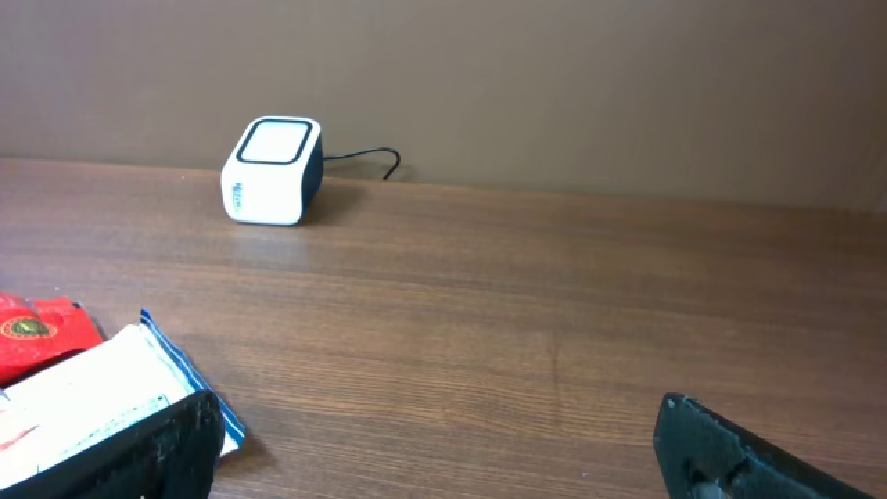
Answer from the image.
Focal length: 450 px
- How far must you still advance to be level with the red packet at (47, 330)? Use a full sentence.
- The remaining forward travel before the fingers are even with the red packet at (47, 330) is 0.180 meters.
- How far do the fingertips need to slide left or right to match up with the red packet at (47, 330)? Use a full sentence.
- For the fingers to line up with the red packet at (47, 330), the hand should shift 0.269 meters left.
